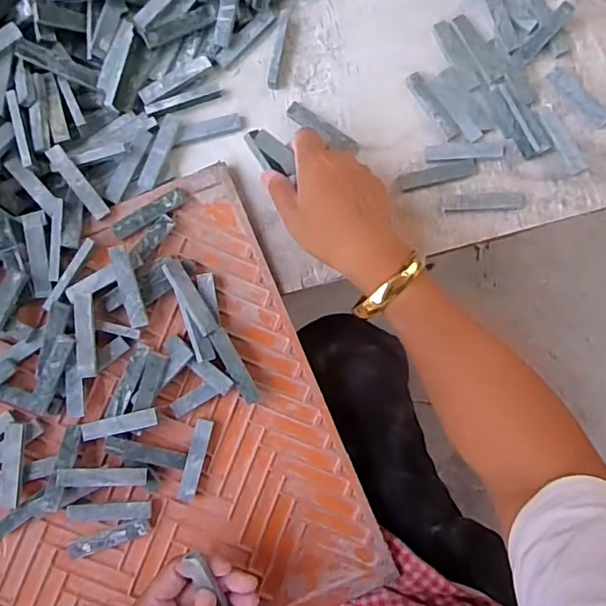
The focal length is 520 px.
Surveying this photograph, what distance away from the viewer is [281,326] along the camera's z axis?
1.372 feet

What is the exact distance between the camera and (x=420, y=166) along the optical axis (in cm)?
43.0

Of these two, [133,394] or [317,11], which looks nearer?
[133,394]

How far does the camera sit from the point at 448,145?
0.426m

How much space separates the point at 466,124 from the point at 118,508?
0.410 metres

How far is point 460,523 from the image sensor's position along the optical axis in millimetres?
452

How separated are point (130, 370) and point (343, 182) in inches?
8.49

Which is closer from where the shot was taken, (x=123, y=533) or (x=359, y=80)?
(x=123, y=533)

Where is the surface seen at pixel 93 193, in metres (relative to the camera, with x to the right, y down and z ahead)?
(-0.163, -0.085, 0.403)

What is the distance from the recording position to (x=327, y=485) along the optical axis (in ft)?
1.356

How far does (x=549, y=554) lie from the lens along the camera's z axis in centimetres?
28.5

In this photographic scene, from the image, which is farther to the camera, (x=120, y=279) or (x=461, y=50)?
(x=461, y=50)

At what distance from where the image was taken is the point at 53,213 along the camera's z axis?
39.5 centimetres

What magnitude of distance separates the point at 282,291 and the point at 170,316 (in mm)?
92

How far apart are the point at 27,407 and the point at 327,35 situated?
0.383m

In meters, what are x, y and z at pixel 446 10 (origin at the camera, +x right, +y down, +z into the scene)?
(0.121, -0.247, 0.437)

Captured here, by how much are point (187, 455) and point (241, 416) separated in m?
0.050

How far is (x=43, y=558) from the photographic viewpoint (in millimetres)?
395

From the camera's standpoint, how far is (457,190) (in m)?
0.428

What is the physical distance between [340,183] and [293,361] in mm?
147

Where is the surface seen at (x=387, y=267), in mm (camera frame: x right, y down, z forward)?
(56, -24, 346)
